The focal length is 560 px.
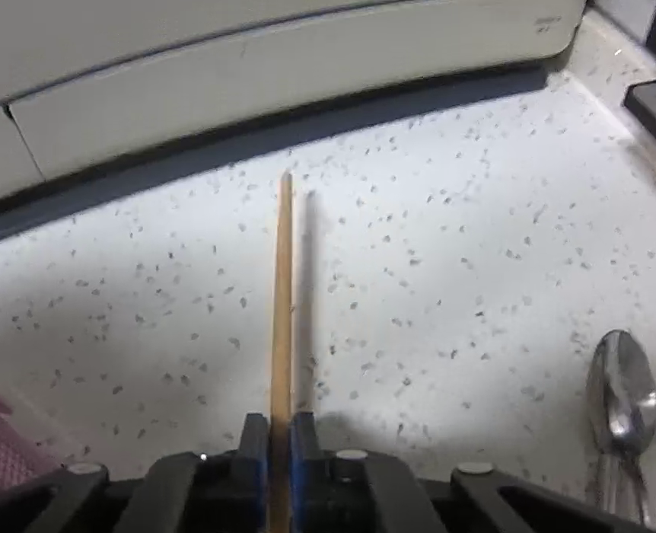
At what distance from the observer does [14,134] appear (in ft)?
0.648

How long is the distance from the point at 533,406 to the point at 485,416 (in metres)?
0.018

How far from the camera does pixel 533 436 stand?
0.178 m

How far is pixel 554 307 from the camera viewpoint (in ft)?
0.683

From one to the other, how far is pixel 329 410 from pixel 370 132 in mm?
137

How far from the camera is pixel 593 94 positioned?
0.931 ft

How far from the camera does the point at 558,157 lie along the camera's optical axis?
0.257m

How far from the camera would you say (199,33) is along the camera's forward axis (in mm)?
200

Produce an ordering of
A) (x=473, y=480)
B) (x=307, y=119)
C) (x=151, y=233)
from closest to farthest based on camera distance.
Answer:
1. (x=473, y=480)
2. (x=151, y=233)
3. (x=307, y=119)

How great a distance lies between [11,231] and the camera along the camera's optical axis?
0.230 meters

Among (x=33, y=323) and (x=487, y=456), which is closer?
(x=487, y=456)

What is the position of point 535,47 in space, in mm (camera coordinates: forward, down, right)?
(269, -114, 109)

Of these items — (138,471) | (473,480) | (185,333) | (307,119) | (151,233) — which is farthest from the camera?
(307,119)

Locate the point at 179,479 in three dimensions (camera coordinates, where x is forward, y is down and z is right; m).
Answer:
(0.084, 0.034, -0.023)

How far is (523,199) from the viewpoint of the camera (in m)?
0.240

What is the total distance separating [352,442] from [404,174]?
12.1 cm

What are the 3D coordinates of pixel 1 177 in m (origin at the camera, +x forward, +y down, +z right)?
(0.210, -0.039, -0.135)

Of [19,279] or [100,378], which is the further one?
[19,279]

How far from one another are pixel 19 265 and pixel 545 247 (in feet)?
0.729

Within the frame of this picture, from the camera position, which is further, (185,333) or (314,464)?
(185,333)

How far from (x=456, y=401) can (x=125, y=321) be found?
12.3cm

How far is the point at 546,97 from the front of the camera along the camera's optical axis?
0.285 metres

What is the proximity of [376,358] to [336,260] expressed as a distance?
44mm
